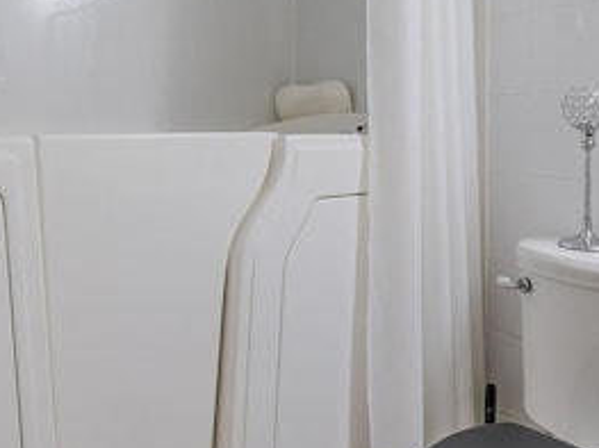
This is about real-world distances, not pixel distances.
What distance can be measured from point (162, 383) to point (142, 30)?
46.3 inches

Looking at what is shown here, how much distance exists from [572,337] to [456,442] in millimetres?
304

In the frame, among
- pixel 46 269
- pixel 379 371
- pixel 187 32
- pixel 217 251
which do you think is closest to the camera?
pixel 46 269

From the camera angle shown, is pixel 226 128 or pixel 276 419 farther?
pixel 226 128

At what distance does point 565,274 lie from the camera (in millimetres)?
1308

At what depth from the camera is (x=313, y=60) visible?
2257 millimetres

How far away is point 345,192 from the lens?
1451 millimetres

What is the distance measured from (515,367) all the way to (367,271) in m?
0.53

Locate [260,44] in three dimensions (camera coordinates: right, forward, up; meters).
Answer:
(-0.14, 2.25, 0.65)

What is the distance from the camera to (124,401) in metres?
1.17

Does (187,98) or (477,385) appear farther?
(187,98)

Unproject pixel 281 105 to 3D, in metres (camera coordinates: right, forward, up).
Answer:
(-0.06, 2.20, 0.41)

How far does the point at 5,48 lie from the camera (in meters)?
1.70

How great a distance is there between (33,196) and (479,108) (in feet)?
3.85

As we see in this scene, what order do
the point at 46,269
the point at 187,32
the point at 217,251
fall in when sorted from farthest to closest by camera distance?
the point at 187,32
the point at 217,251
the point at 46,269

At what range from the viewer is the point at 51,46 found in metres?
1.78

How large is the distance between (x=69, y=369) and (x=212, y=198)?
38cm

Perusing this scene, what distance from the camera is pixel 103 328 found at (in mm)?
1130

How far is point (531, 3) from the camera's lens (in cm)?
158

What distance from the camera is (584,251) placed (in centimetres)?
134

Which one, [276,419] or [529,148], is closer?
[276,419]

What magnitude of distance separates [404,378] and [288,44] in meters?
1.32

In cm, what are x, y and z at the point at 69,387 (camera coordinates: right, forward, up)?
(-38, 110, -26)
